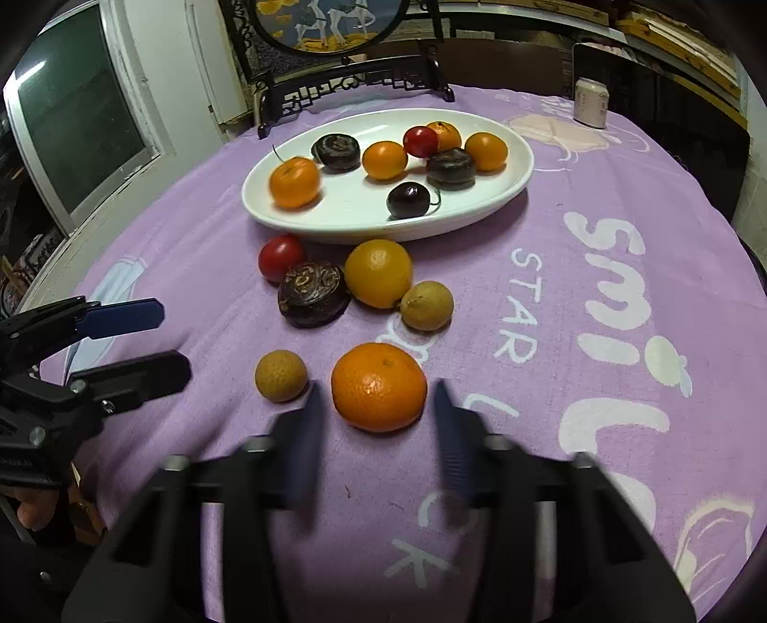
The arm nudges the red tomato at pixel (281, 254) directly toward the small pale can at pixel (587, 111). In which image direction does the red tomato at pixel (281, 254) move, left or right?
Right
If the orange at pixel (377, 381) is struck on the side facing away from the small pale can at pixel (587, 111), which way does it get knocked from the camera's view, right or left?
Right
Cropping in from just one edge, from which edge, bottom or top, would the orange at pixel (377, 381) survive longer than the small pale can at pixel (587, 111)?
Top
